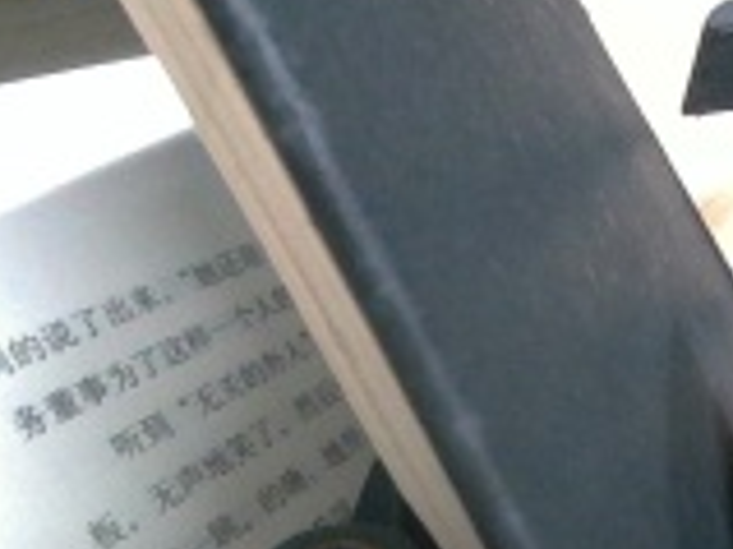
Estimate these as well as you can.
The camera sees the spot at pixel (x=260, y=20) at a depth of 61 mm.
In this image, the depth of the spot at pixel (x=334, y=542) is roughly 75 mm.
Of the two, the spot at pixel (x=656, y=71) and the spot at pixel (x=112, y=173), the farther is the spot at pixel (x=656, y=71).
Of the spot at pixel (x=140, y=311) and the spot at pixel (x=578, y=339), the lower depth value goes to the spot at pixel (x=578, y=339).
